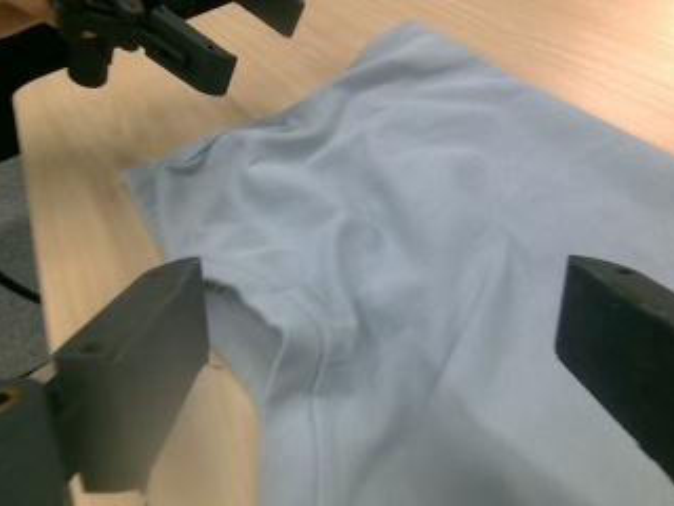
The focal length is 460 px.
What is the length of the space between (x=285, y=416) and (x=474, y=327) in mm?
85

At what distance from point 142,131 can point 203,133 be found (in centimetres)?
5.4

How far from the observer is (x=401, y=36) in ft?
1.045

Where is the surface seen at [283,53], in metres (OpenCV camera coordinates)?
(-0.045, -0.168, 0.386)

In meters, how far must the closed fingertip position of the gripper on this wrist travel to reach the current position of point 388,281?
0.103

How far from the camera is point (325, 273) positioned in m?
0.222

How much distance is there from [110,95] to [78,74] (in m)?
0.113

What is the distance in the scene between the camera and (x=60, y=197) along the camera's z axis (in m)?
0.305

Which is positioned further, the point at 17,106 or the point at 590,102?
the point at 17,106

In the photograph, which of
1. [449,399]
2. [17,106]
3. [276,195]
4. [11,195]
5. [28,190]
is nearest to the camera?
[449,399]

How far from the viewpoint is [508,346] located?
0.182 m

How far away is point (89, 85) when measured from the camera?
0.949 ft

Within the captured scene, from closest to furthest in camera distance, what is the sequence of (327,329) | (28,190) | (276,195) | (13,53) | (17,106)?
(327,329), (276,195), (28,190), (17,106), (13,53)

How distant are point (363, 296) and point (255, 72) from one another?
0.802 feet

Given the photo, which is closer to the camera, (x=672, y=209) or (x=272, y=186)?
(x=672, y=209)

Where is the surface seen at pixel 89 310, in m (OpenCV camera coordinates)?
(-0.128, 0.030, 0.235)

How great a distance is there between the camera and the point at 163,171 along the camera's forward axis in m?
0.295

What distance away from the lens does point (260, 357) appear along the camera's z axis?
195 mm

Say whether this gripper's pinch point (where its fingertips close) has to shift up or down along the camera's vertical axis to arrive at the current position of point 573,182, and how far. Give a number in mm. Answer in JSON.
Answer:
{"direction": "up", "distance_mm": 44}

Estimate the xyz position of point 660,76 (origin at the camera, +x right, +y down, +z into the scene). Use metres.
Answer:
(0.202, -0.110, 0.283)

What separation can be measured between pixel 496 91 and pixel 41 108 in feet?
1.231

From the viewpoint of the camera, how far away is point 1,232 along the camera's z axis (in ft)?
4.593

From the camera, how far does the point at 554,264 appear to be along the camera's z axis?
8.02 inches

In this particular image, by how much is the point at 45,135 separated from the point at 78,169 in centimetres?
7.2

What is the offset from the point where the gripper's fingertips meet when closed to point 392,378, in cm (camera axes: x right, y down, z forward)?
(1.3, 4.2, 7.2)

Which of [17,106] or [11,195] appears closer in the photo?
[17,106]

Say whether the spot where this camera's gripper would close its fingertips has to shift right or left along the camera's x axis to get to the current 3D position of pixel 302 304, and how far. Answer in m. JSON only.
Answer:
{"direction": "left", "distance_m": 0.025}
